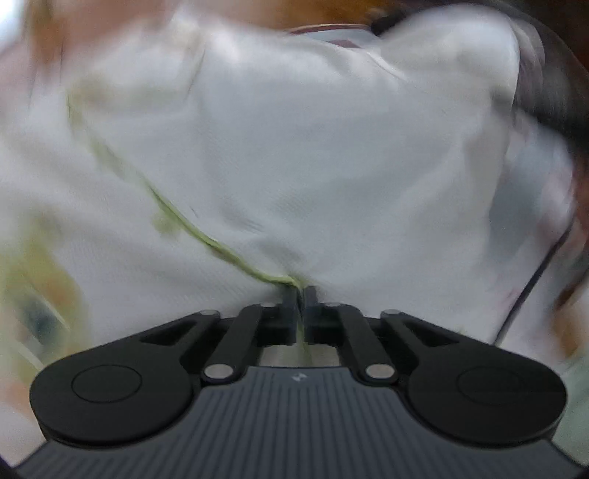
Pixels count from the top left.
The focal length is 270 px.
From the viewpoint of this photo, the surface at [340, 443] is 4.4 cm away.
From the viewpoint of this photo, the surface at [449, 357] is 6.8 cm away.
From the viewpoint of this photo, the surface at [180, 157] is 19.7 cm away.
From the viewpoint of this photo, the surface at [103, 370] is 5.6 cm away.
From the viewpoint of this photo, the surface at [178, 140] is 20.2 cm away.
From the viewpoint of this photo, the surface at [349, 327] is 9.2 cm away.
